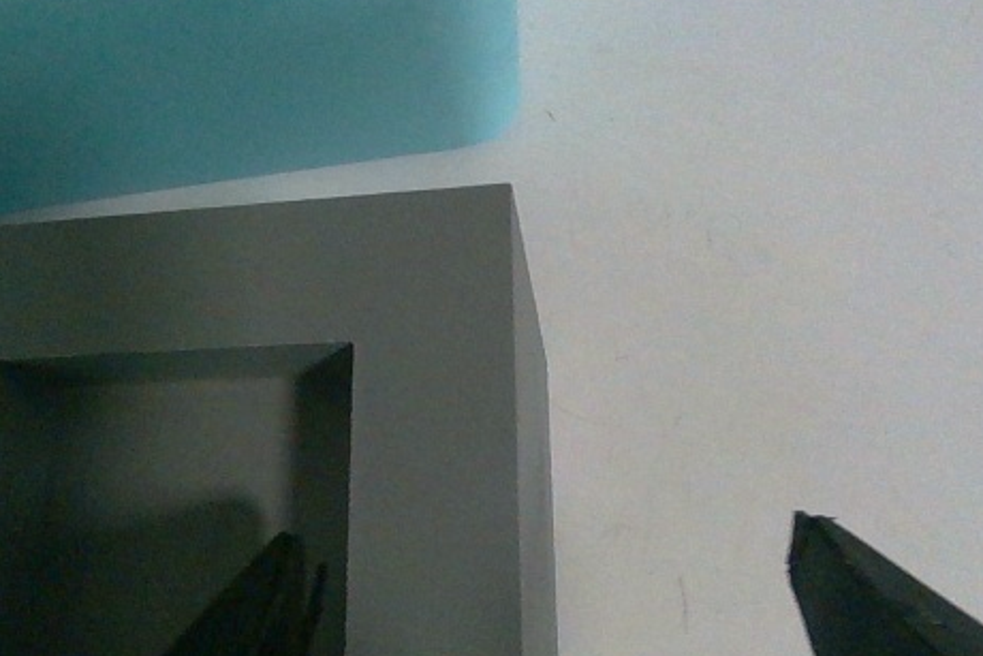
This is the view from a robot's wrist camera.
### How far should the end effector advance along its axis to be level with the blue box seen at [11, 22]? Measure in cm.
7.6 cm

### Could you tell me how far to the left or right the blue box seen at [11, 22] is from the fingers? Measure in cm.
left by 8.2 cm

